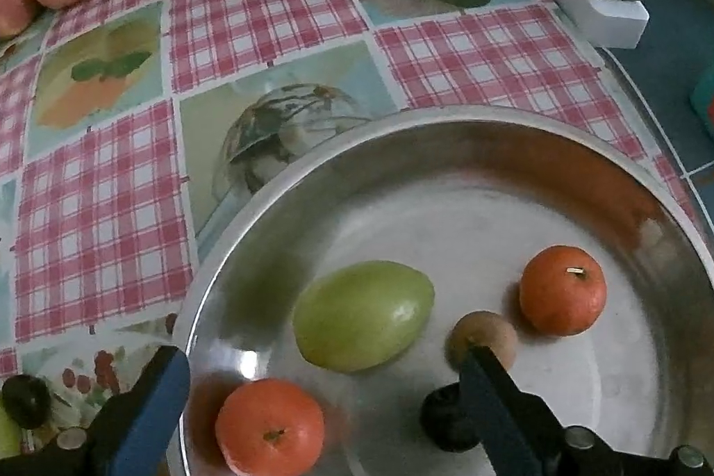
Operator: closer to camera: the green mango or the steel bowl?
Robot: the green mango
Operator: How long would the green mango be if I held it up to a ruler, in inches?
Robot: 2.1 inches
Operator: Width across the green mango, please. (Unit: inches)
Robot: 1.5 inches
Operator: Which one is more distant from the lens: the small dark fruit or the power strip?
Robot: the power strip
